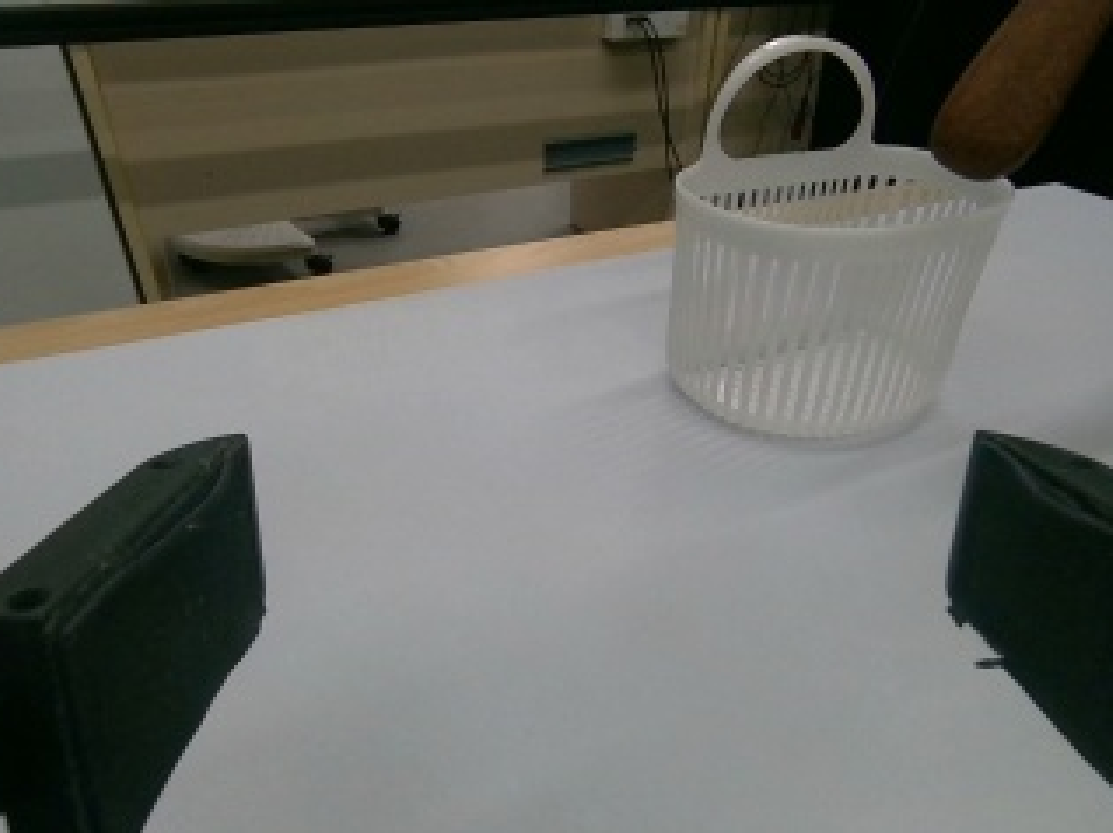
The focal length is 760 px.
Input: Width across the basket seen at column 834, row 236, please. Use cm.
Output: 12.1 cm.
